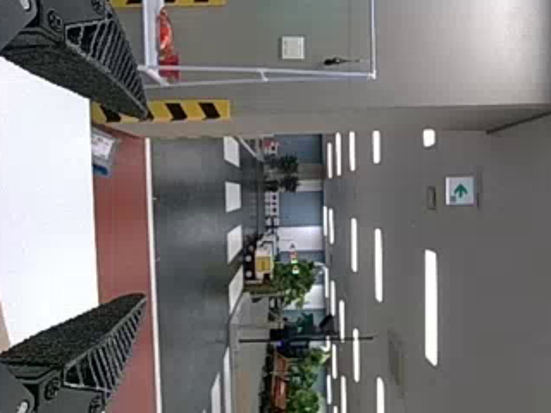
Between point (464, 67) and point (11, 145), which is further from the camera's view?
point (464, 67)

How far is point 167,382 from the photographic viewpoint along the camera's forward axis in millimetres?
3388

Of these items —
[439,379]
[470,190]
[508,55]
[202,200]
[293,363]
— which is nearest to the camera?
[508,55]

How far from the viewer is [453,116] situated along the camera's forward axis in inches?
91.01

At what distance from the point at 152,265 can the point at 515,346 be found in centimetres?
280.1

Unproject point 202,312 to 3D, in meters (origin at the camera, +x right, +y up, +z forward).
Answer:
(-0.928, -1.352, 4.808)

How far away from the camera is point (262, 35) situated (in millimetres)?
2081

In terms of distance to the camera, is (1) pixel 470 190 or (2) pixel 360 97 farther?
(1) pixel 470 190

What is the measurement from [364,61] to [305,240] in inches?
442.82

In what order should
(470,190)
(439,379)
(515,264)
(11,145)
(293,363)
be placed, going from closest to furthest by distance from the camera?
1. (11,145)
2. (515,264)
3. (470,190)
4. (439,379)
5. (293,363)

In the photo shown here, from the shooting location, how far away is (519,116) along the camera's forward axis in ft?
7.391

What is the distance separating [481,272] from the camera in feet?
9.847

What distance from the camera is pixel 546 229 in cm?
220.6

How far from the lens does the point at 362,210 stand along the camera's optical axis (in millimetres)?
7730

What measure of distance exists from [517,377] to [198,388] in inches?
133.96

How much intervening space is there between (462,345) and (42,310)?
12.107 feet

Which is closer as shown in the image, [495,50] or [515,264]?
[495,50]

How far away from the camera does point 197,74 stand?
207.4 centimetres

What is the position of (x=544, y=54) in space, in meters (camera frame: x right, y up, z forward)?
(1.513, 0.857, 2.006)

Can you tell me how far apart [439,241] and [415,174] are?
1.004 meters

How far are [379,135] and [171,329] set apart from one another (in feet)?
14.699

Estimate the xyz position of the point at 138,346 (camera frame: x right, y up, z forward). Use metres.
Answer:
(-1.000, -1.029, 2.768)

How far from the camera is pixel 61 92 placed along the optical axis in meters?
0.545
